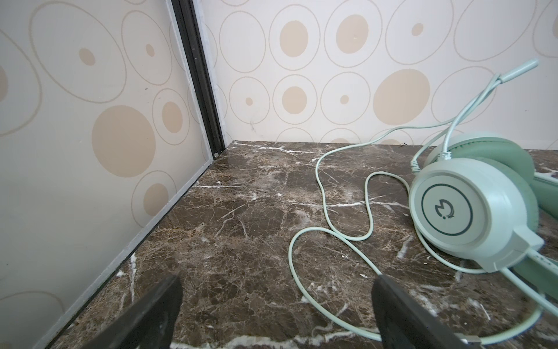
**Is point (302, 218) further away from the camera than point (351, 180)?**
No.

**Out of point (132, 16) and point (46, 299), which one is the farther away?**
Point (132, 16).

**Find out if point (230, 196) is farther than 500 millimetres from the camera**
No.

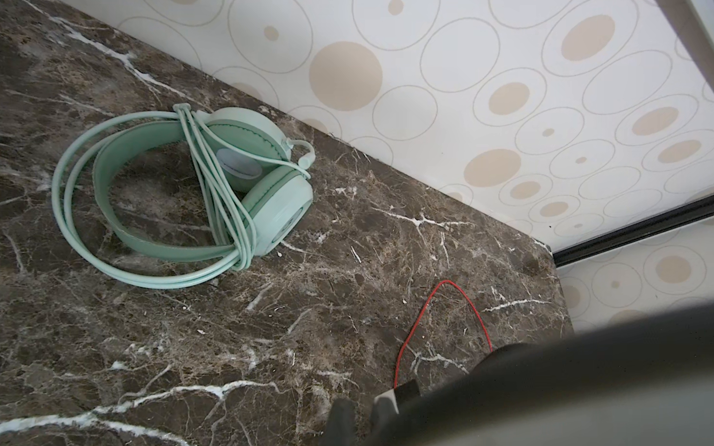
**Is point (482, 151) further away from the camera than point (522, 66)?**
Yes.

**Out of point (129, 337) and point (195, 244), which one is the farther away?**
Point (195, 244).

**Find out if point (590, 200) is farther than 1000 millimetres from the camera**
No.

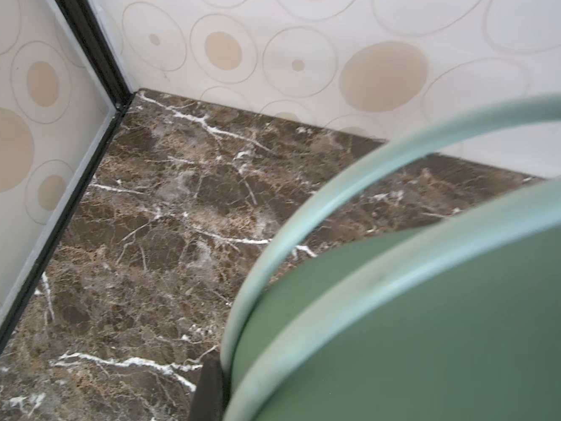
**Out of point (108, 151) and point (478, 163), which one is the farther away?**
Point (478, 163).

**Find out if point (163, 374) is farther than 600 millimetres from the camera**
No.

